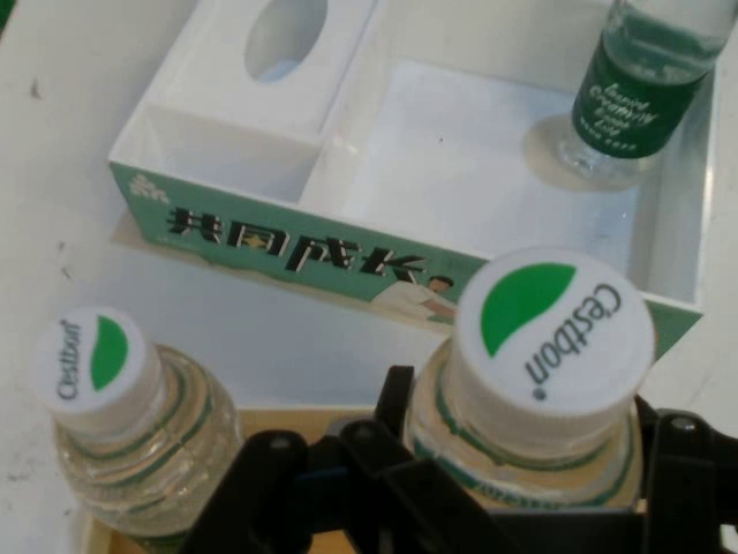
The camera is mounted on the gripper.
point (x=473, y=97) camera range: 49 cm
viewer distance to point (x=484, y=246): 43 cm
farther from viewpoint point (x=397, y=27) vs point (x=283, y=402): point (x=397, y=27)
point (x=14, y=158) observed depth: 46 cm
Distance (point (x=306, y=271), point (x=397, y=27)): 18 cm
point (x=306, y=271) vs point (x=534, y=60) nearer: point (x=306, y=271)
